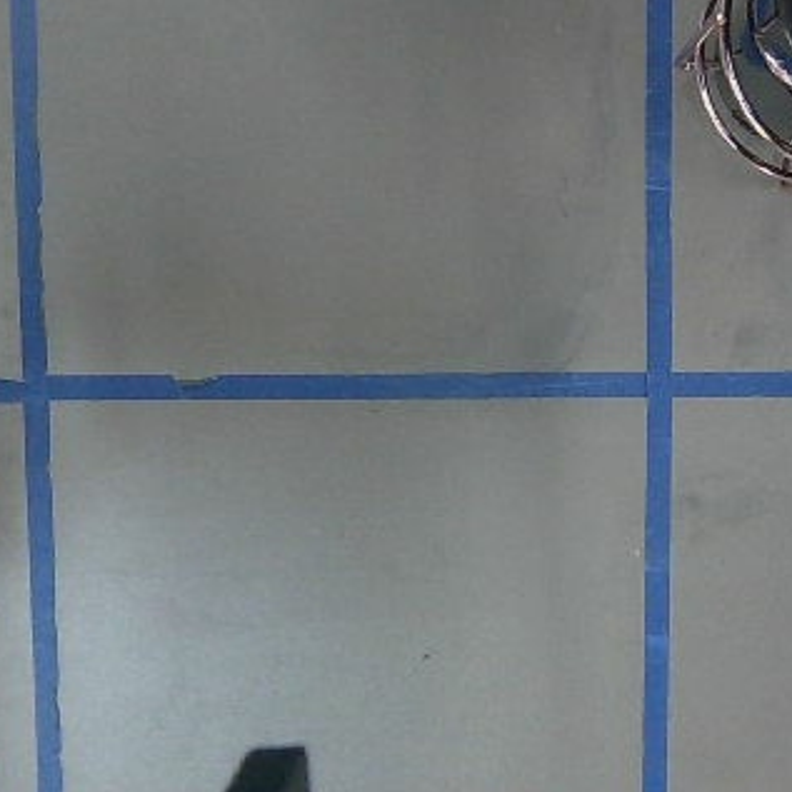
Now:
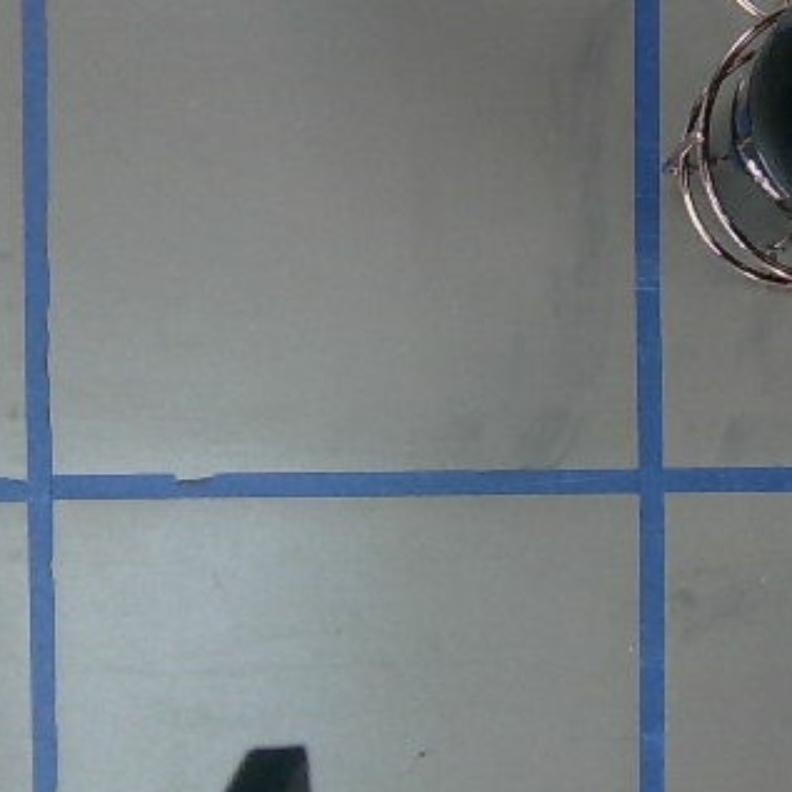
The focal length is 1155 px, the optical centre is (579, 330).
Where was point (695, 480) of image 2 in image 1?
[704, 385]
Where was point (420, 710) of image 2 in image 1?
[425, 613]
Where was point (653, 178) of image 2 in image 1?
[665, 74]
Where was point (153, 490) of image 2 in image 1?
[152, 392]
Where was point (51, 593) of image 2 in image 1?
[49, 495]
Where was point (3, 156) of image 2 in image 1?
out of view
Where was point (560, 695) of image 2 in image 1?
[566, 599]
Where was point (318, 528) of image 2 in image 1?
[320, 430]
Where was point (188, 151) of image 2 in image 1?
[183, 41]
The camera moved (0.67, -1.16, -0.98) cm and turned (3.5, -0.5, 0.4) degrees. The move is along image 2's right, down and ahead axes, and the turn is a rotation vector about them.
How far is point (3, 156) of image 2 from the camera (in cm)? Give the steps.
Match in image 1: out of view, so can't triangulate
Estimated depth ≈ 45.7 cm
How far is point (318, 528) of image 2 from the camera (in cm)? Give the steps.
Match in image 1: (320, 430)
Lens distortion: small
With the camera's turn undone = (320, 430) rotated by (-3.5, 0.5, -0.4) degrees = (330, 503)
Shift in y = 503 − 528 = -25 px
Pixels from centre = 503 − 330 = 173 px
Depth = (focal length × move down − pixels from centre × move ahead) ÷ shift = (1155 × (-1.16) − 173 × (-0.98)) ÷ (-25) = (-1339.8 − (-169.54)) ÷ (-25) = -1170.26 ÷ (-25) = 46.8 cm
